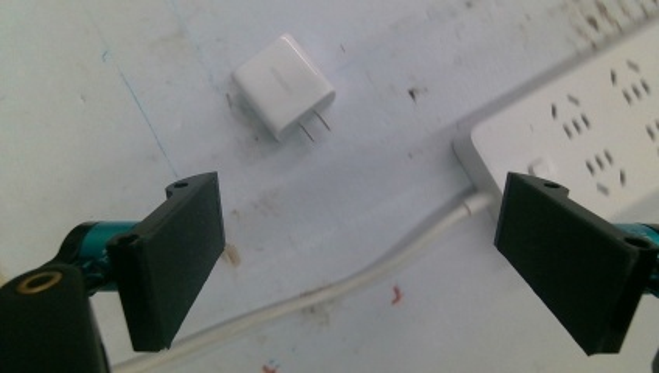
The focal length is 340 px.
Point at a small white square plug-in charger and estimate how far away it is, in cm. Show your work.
Pixel: (283, 86)
Edges: (259, 53), (306, 115)
Apparent size = √((306 − 259)² + (115 − 53)²) = 78 px
Actual size ≈ 4.8 cm
Depth = focal length × actual size / apparent size = 340 × 4.8 / 78 = 20.9 cm
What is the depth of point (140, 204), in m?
0.226
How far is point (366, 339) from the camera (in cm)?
21.9
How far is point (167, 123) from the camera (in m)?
0.230
